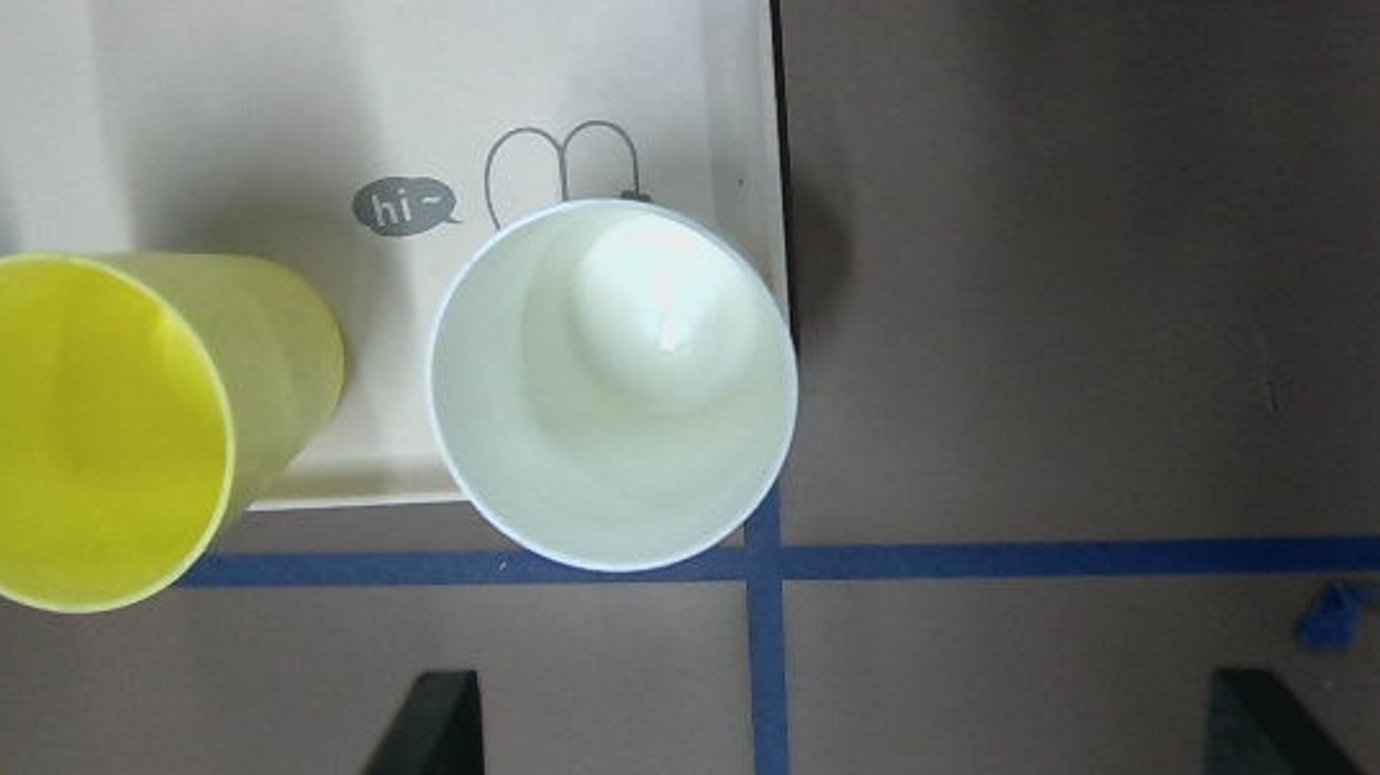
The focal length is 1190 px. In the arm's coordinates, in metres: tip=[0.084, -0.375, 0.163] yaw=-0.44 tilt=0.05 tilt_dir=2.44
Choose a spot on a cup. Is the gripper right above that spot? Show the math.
Cup: at (126, 391)
Going straight down, the gripper lands at: (843, 412)
Gap right in the image ≈ -0.186 m
Gap up in the image ≈ 0.014 m
Image right, in the arm's axes = (cos(yaw), sin(yaw)) = (cos(-0.44), sin(-0.44)) = (0.905, -0.426)
Image up, in the arm's axes = (-sin(yaw), cos(yaw)) = (0.426, 0.905)
Move = gap right · image right + gap up · image up = -0.186 · (0.905, -0.426) + 0.014 · (0.426, 0.905) = (-0.162, 0.092) m
New position = tip + move = (0.084, -0.375) + (-0.162, 0.092) = (-0.078, -0.283) m
Distance to move = √((-0.162)² + 0.092²) = 0.186 m
Lined up (within 0.02 m)? 0.186 ≥ 0.02, so no
